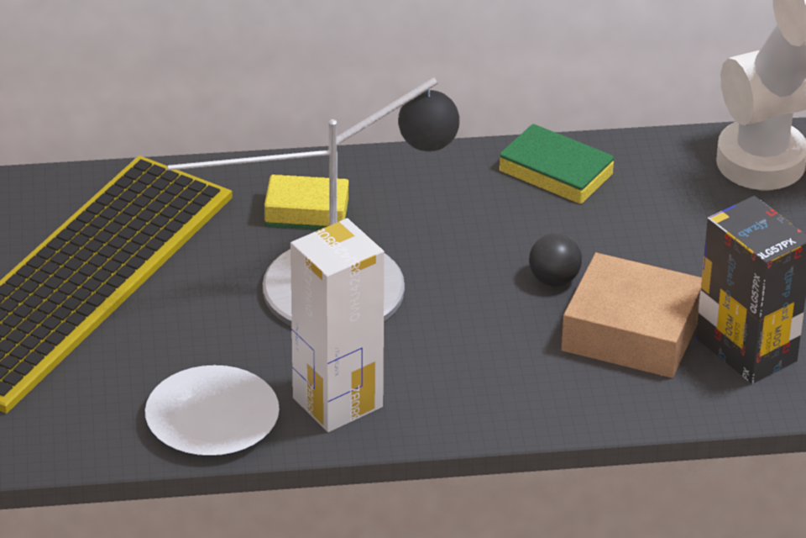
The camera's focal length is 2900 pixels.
Input: What's the camera depth reading for the box at column 752, row 289?
Output: About 10.0 ft.
Input: Distance of the point at column 143, row 404 from camera < 4.7 ft? (Y/N)
Output: N.
Input: The sponge at column 557, row 163 is how far from the camera?
Output: About 11.0 ft.
Input: If you stretched a string from the sponge at column 557, row 163 straight to the keyboard at column 95, row 266, how long would it be?
Output: About 1.8 ft.
Input: How far is the keyboard at column 95, row 266 from me, looking through this camera?
Output: About 10.6 ft.
Input: Range to the point at column 342, row 410?
Output: About 10.0 ft.
Input: How far away does the point at column 190, row 196 sit from the point where this was shot?
Output: About 10.9 ft.
Input: Less than 5 ft between the lens and the point at column 580, row 187? (Y/N)
Output: N.
